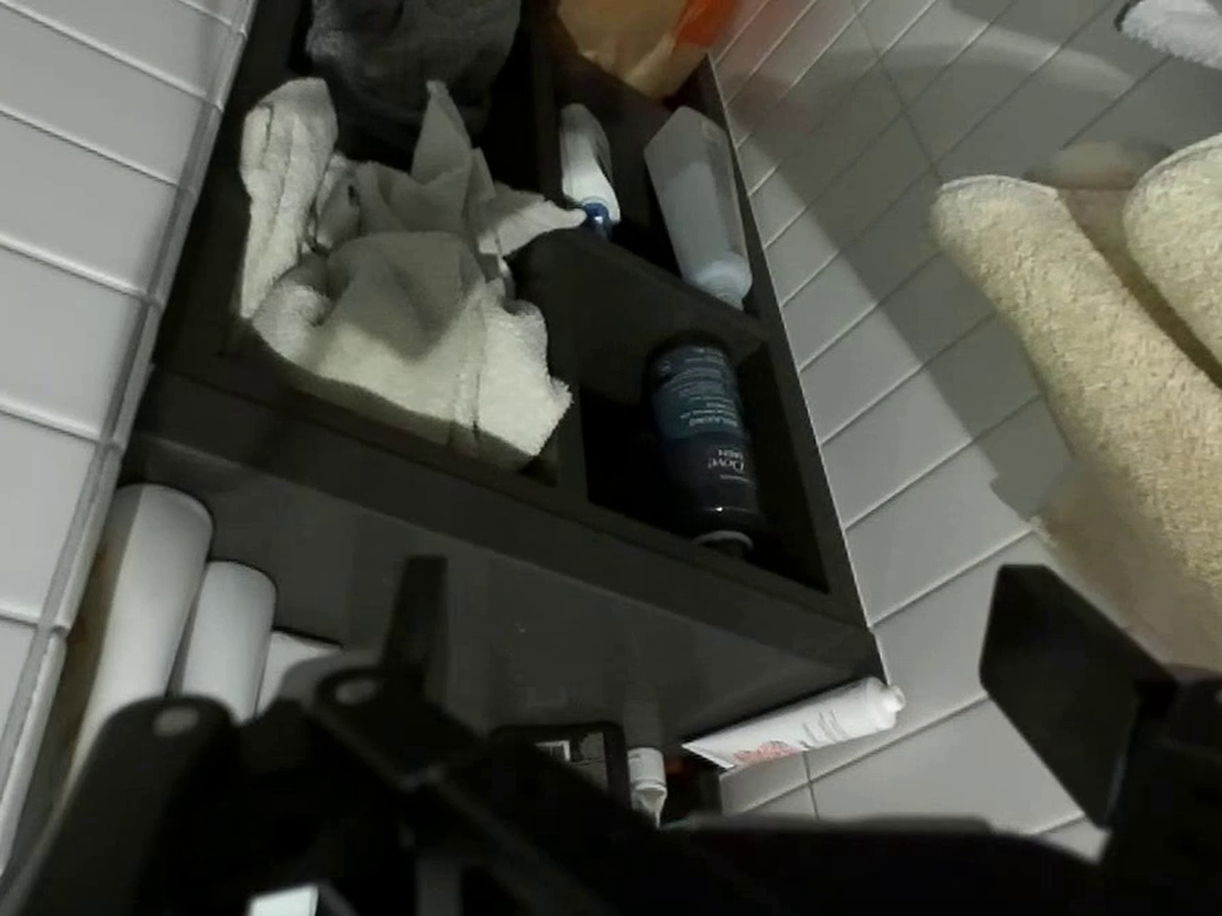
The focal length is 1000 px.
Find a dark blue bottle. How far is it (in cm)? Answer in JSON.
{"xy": [701, 431], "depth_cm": 72.8}
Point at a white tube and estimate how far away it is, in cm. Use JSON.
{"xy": [796, 724], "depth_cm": 58.4}
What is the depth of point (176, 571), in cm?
40.6
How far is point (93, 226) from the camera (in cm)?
40.8
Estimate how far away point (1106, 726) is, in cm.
13.0
